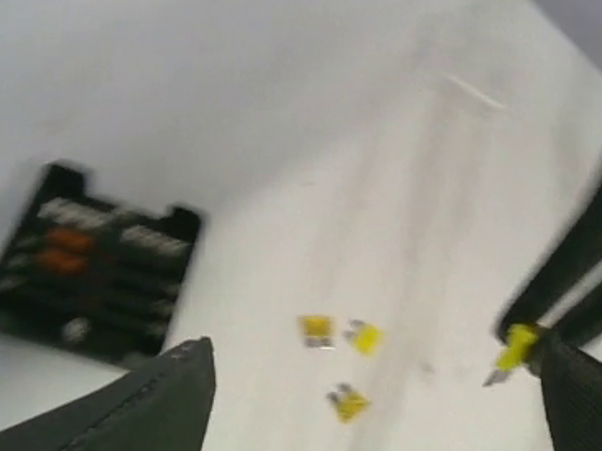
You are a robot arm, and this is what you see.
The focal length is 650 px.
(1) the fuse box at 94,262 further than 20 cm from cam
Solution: Yep
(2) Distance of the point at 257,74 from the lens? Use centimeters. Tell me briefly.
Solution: Approximately 47.0 cm.
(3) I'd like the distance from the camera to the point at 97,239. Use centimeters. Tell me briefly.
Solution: That's 33.9 cm.
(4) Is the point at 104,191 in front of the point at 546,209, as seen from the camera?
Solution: Yep
